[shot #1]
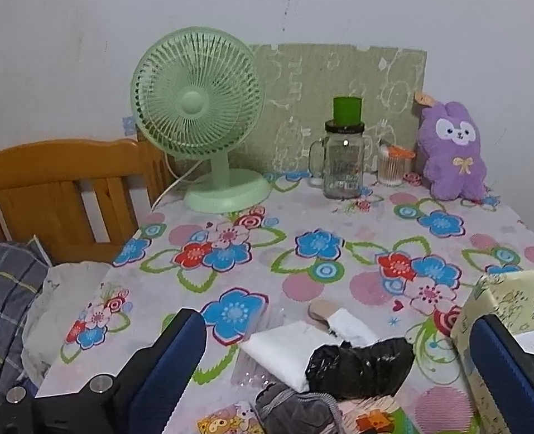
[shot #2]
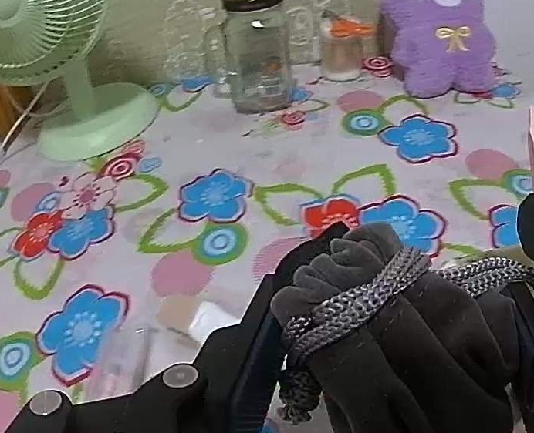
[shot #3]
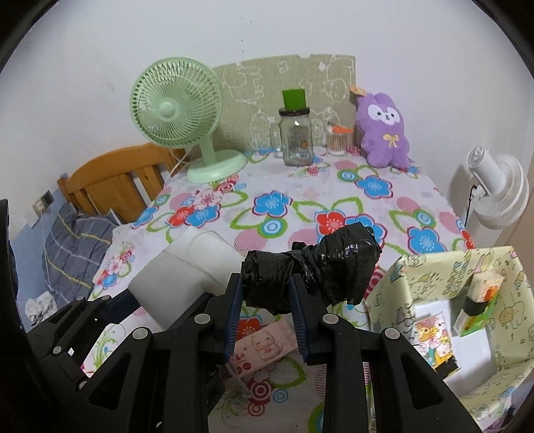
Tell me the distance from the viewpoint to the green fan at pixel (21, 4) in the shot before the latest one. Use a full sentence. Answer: The distance from the camera to the green fan at pixel (21, 4) in the shot before the latest one is 377mm.
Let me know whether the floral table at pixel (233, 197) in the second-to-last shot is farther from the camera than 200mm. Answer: Yes.
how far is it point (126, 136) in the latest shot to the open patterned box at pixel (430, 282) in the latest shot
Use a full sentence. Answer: The distance from point (126, 136) in the latest shot to the open patterned box at pixel (430, 282) in the latest shot is 901mm.
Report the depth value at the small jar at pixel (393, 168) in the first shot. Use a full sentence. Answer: From where the picture was taken, the small jar at pixel (393, 168) in the first shot is about 654mm away.
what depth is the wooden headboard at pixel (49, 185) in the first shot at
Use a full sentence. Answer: The wooden headboard at pixel (49, 185) in the first shot lies at roughly 804mm from the camera.
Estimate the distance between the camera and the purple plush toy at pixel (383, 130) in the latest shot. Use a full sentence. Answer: The purple plush toy at pixel (383, 130) in the latest shot is at a depth of 391mm.
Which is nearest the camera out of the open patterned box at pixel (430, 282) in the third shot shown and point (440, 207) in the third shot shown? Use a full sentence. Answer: Checking the open patterned box at pixel (430, 282) in the third shot shown against point (440, 207) in the third shot shown, the one with less depth is the open patterned box at pixel (430, 282) in the third shot shown.
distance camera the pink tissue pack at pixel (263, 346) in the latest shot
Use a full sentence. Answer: The range from the camera to the pink tissue pack at pixel (263, 346) in the latest shot is 188mm.
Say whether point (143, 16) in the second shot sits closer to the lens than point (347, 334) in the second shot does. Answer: No.
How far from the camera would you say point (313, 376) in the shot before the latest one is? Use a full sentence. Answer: Point (313, 376) in the shot before the latest one has a depth from the camera of 95mm.
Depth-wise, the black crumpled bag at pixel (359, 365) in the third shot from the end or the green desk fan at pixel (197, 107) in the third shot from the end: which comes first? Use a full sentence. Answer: Comparing how far the black crumpled bag at pixel (359, 365) in the third shot from the end and the green desk fan at pixel (197, 107) in the third shot from the end are from the camera, the nearer is the black crumpled bag.
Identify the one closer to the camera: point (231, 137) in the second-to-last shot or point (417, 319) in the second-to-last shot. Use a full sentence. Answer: Depth-wise, of point (231, 137) in the second-to-last shot and point (417, 319) in the second-to-last shot, the nearer is point (417, 319) in the second-to-last shot.
